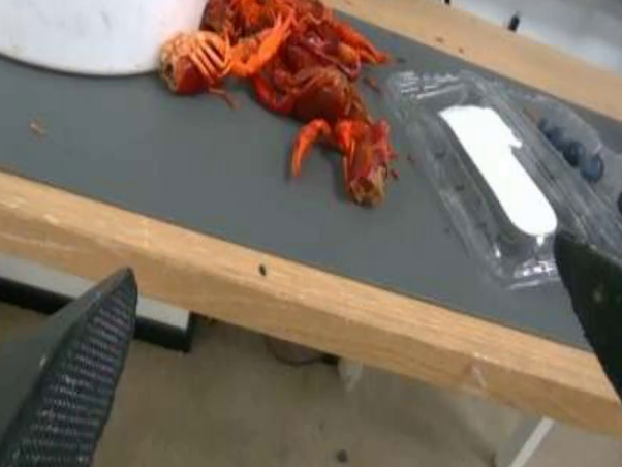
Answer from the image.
Q: distance from camera to the point at (399, 21)?
A: 66.1 centimeters
Q: How much farther into the scene does the point at (396, 9) lie than the point at (438, 340)?
A: 44.2 centimeters
Q: How far from the camera would you say the point at (393, 31) is?
A: 61.4 centimeters
Q: The point at (375, 250) and the point at (192, 445): which one is nearer to the camera?
A: The point at (375, 250)
Q: Estimate the distance from the camera to the point at (506, 8).
A: 297.0 centimeters
Q: Give the 3D distance separating the point at (399, 21) and the point at (438, 340).
A: 47.7 centimeters
Q: How far does the point at (393, 31) sit from the point at (506, 8)?
A: 270.7 centimeters
